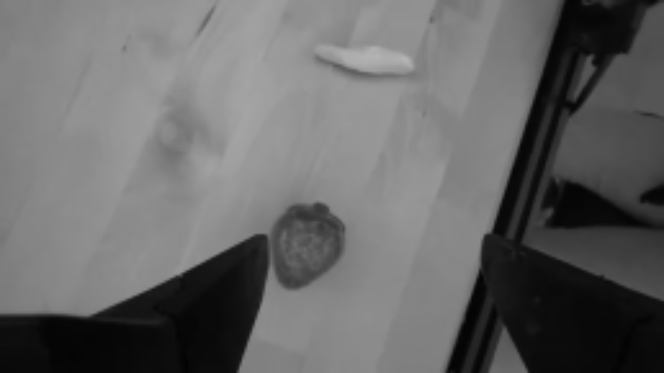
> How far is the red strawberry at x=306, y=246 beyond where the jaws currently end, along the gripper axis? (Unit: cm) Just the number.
5.7
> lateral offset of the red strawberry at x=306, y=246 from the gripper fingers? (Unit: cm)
left 2.5
